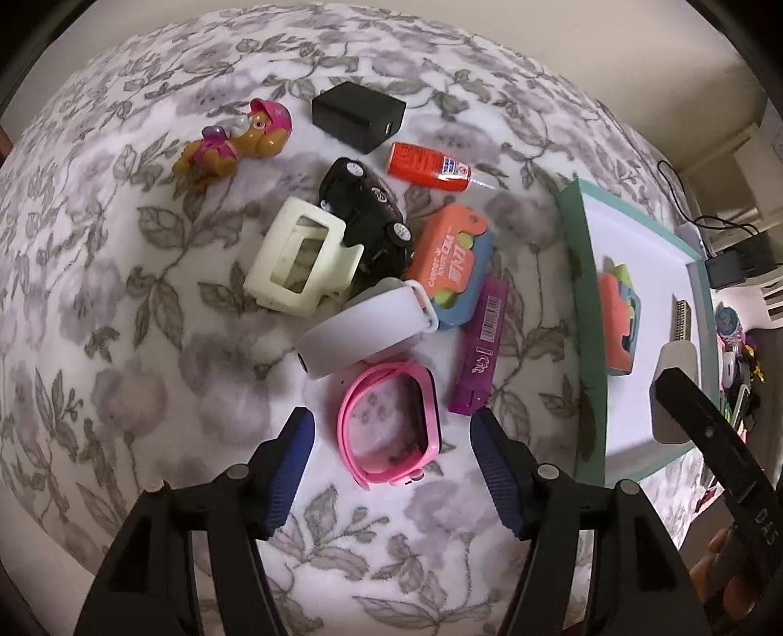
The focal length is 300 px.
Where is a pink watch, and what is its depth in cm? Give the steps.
Pixel: (406, 471)
Edge pixels: (337, 431), (438, 418)
Span in the image = √((438 − 337)² + (431 − 418)²) = 102 px
True span ≈ 4.9 cm
Distance from the camera = focal length × true span / span in the image = 300 × 4.9 / 102 = 14.4 cm
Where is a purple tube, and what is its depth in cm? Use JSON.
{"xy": [482, 332], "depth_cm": 16.0}
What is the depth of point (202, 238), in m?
0.147
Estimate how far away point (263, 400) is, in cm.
14.2
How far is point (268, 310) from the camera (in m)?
0.149
